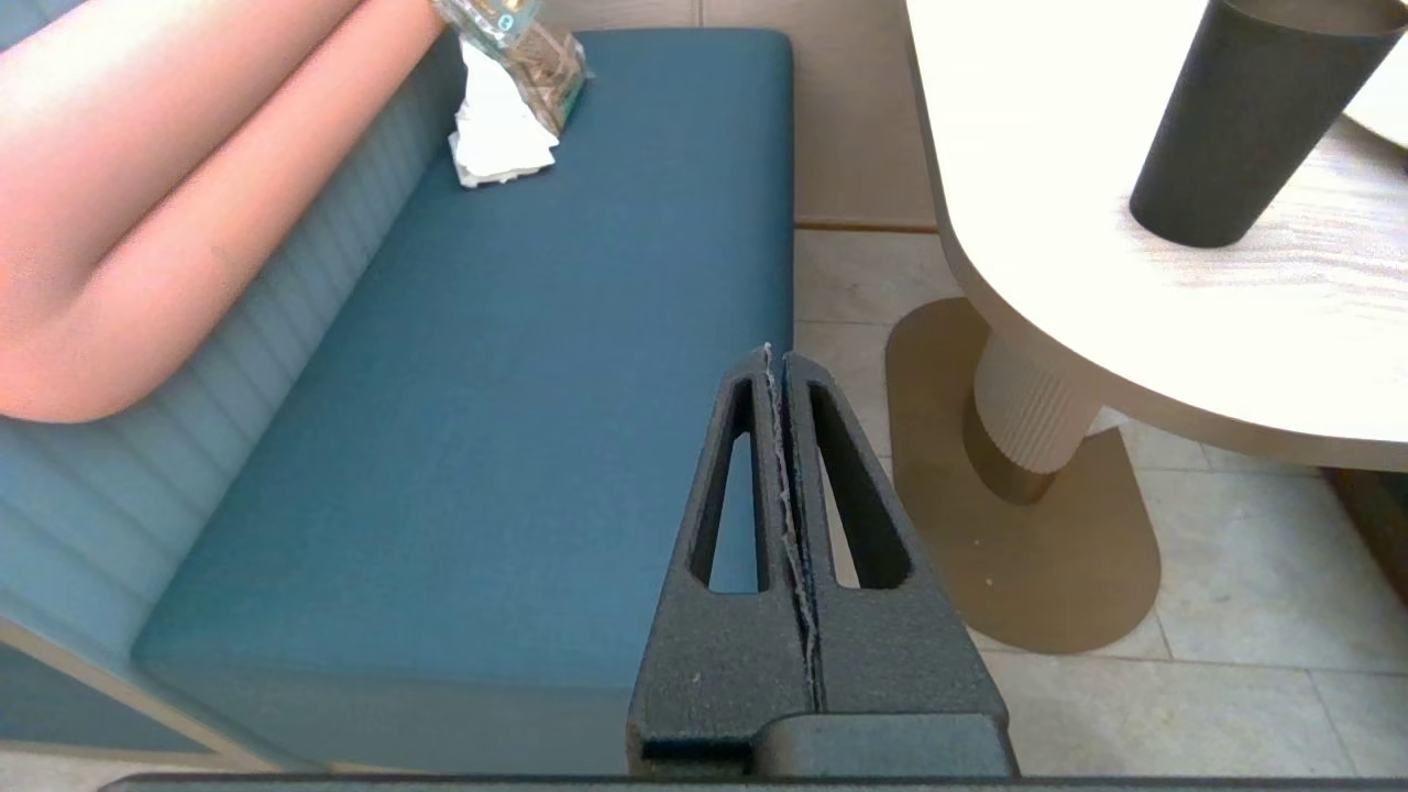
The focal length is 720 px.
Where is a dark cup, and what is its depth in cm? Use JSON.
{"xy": [1288, 53], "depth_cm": 30.9}
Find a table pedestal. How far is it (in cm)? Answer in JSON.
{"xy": [1043, 557], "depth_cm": 111.2}
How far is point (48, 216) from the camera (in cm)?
47.1
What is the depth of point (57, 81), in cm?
48.5
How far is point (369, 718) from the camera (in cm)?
64.4
